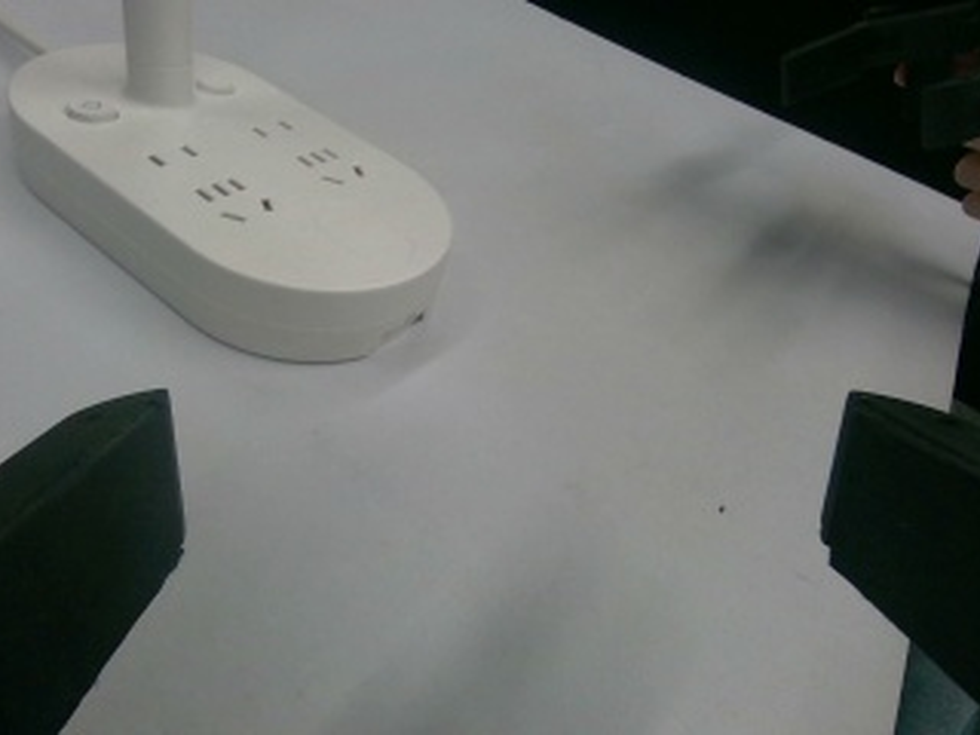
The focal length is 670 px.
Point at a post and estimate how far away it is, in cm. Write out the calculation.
Location: (160, 47)
Opposite edges: (127, 54), (192, 51)
Size in pixels = √((192 − 127)² + (54 − 51)²) = 65 px
Real size ≈ 2.2 cm
Depth = focal length × real size / size in pixels = 670 × 2.2 / 65 = 22.7 cm
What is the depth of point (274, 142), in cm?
24.5
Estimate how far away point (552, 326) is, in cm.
25.7
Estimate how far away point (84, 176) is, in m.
0.208
